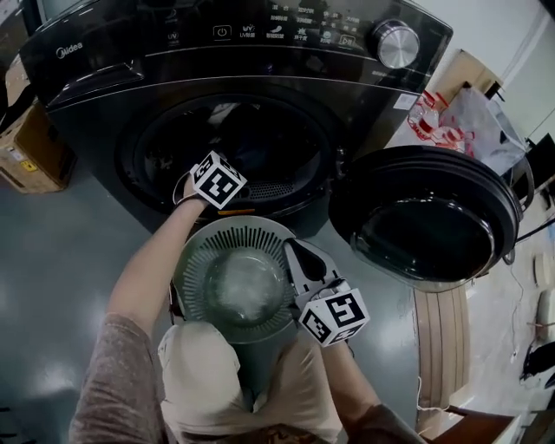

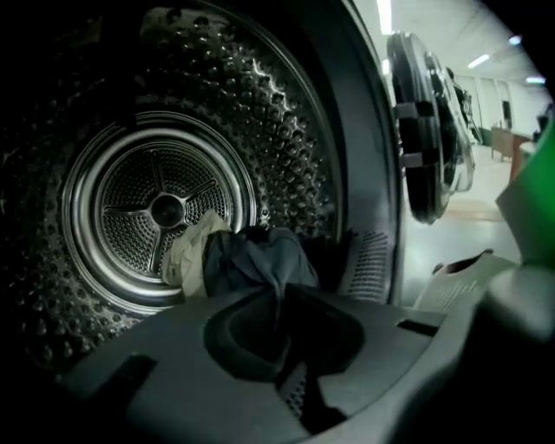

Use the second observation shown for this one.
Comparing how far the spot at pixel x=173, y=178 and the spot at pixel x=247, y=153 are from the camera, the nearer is the spot at pixel x=173, y=178.
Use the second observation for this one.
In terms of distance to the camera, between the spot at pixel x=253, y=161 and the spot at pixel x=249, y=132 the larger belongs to the spot at pixel x=253, y=161.
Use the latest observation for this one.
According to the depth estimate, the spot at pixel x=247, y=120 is 31.8 centimeters from the camera.
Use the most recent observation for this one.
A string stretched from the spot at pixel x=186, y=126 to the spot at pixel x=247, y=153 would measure 21.5 centimeters.
